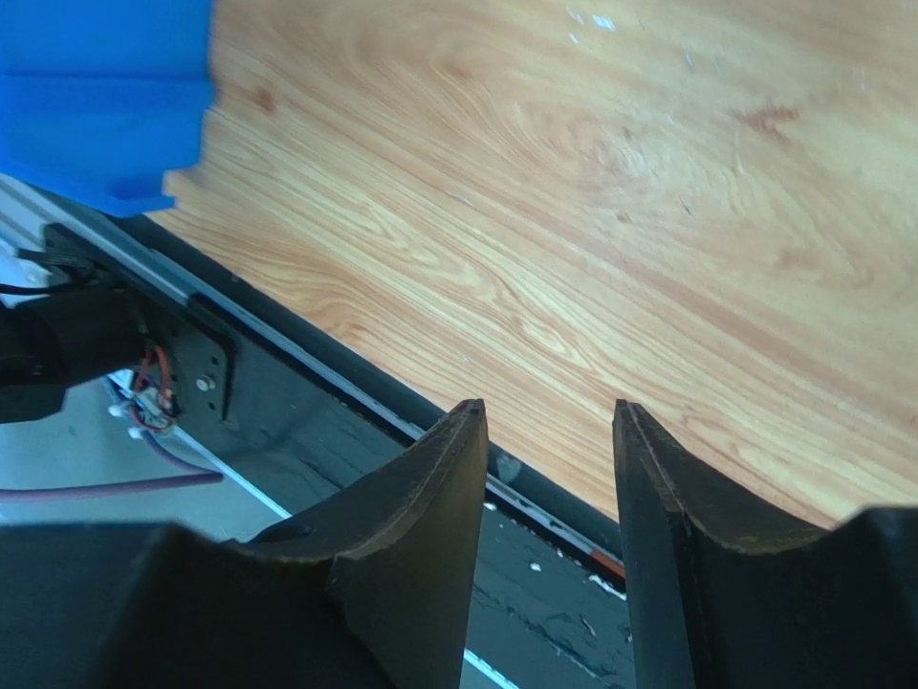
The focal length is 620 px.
L/R of the blue bin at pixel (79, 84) w.r.t. gripper: Left.
the blue bin along-axis offset from the jaw tips: 191 millimeters.
